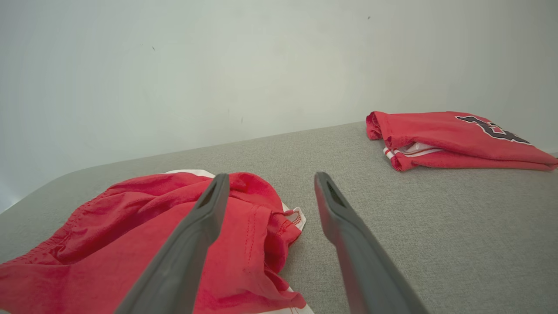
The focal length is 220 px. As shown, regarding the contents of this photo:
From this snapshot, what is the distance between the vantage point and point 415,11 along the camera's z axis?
499 millimetres

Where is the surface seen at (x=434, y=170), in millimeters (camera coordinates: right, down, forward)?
(203, 18, 273)

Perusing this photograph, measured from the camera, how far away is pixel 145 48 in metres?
0.57

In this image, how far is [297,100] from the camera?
2.012 feet

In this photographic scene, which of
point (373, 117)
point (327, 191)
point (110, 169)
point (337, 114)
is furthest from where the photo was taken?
point (337, 114)

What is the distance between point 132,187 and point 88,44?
0.57 m

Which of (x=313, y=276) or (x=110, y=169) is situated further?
(x=110, y=169)

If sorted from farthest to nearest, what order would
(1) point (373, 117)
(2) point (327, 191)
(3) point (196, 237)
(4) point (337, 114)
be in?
1. (4) point (337, 114)
2. (1) point (373, 117)
3. (2) point (327, 191)
4. (3) point (196, 237)

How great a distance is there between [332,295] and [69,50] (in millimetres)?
870

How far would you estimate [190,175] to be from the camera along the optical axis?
0.28m

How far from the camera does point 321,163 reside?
1.083 feet

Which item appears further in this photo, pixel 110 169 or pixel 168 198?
pixel 110 169

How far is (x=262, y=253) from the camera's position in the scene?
149 millimetres

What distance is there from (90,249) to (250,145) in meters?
0.29

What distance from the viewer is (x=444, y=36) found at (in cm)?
51.7

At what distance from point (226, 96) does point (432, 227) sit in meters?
0.57

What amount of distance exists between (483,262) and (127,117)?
84.3 centimetres

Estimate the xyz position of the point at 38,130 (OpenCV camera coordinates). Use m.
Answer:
(-0.838, -0.091, 0.712)

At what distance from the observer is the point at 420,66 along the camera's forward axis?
21.68 inches

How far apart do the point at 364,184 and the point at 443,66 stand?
50.7cm

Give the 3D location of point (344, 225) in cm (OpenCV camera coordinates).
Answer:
(2.4, 2.4, 7.5)

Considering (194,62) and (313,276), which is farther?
(194,62)

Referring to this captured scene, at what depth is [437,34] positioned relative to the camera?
516mm
